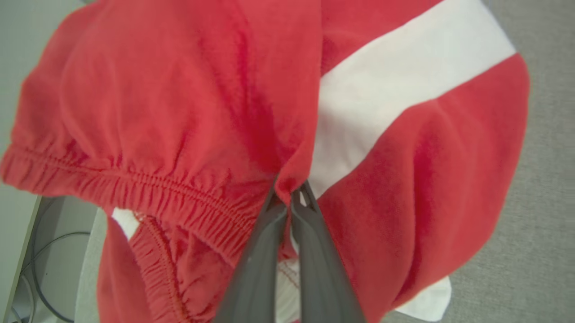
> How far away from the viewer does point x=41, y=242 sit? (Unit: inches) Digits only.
22.3
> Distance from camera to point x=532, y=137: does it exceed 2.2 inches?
yes
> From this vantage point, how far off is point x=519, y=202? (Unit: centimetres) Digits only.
11.4
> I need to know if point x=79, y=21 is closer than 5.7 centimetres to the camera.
no
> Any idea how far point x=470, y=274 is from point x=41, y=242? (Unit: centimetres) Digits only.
91.3
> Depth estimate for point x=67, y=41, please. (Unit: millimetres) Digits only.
131
